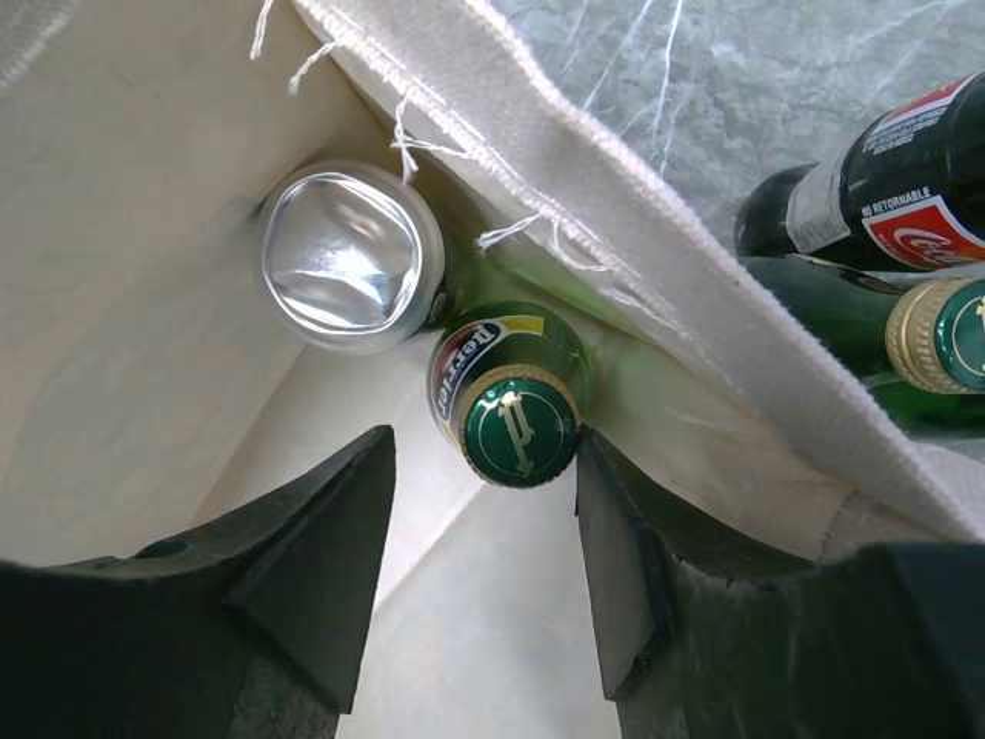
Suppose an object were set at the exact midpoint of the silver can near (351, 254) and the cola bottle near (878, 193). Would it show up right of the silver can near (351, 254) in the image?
yes
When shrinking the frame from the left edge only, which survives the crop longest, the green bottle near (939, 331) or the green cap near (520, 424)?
the green bottle
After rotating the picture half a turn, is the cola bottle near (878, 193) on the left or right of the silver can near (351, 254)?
left
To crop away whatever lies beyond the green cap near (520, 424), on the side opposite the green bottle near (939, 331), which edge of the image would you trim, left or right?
left
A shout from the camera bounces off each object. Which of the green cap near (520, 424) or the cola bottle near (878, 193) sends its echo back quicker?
the green cap
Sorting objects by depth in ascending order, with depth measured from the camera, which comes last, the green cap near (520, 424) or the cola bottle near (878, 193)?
the cola bottle
